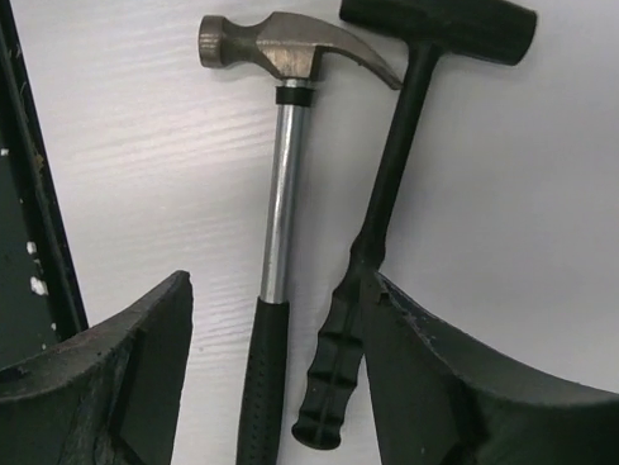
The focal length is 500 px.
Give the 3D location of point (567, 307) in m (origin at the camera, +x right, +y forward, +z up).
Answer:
(0.116, 0.227, -0.033)

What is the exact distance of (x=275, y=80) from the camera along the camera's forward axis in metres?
0.207

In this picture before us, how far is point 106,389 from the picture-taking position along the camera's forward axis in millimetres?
76

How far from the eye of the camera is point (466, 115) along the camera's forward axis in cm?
20.9

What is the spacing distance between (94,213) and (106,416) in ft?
0.531

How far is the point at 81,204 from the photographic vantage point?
219 millimetres

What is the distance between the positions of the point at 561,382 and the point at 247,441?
190mm

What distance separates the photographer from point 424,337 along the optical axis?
0.319 feet

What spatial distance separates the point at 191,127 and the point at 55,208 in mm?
74

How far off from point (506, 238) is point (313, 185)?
8.8cm

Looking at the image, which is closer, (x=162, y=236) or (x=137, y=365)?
(x=137, y=365)

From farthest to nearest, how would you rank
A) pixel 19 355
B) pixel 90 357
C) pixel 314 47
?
1. pixel 19 355
2. pixel 314 47
3. pixel 90 357

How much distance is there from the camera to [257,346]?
224 mm

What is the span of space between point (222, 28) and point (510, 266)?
0.525ft

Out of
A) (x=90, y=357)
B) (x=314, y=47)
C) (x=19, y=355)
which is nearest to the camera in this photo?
(x=90, y=357)

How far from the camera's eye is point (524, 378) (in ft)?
0.258

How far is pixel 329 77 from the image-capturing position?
0.675ft

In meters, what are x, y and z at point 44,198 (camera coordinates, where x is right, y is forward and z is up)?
(-0.120, 0.219, 0.015)

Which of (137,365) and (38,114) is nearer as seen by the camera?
(137,365)

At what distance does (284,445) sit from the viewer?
24.4cm

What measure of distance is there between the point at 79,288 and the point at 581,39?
244 millimetres

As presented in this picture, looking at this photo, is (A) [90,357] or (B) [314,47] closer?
(A) [90,357]

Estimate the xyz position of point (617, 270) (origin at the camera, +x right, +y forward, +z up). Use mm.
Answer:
(136, 223, -17)
